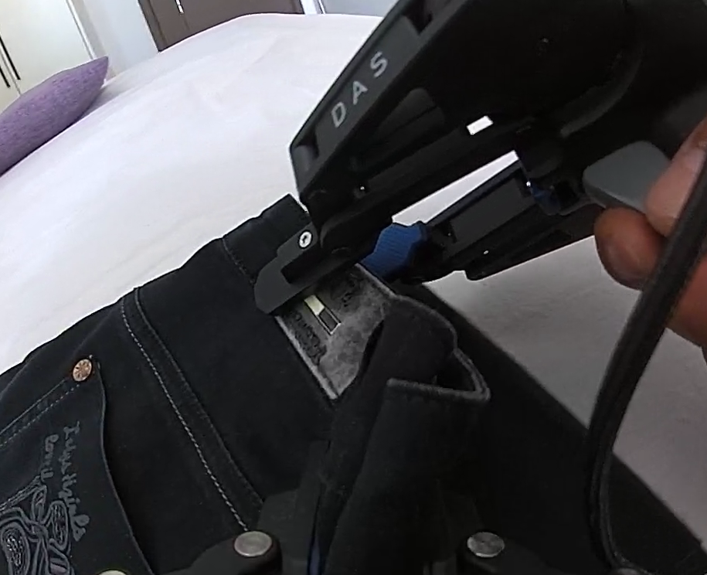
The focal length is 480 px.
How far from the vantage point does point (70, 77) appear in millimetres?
925

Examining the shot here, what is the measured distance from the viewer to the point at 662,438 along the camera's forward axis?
0.481ft

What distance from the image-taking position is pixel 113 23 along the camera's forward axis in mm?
2478

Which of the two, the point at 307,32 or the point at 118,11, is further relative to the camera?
the point at 118,11

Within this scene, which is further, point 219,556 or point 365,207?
point 365,207

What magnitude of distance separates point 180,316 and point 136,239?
0.166m

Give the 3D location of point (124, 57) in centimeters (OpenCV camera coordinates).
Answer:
(-151.3, -154.8, 264.2)

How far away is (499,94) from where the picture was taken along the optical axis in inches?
3.76

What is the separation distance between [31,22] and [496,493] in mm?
3250

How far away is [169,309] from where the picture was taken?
228mm

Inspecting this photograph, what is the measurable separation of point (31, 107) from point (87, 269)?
2.886ft

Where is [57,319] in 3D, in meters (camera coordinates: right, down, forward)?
(-0.221, 0.019, 0.308)

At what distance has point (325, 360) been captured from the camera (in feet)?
0.570

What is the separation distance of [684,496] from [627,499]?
0.026 metres

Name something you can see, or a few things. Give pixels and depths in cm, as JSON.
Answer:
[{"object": "purple pillow", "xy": [42, 120], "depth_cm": 90.5}, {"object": "embroidered back pocket", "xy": [11, 537], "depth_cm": 16.9}, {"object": "white bed", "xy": [134, 196], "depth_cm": 41.9}]

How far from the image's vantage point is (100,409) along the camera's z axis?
8.15 inches

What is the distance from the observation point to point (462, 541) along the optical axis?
7.9cm

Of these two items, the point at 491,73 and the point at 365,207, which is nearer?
the point at 491,73
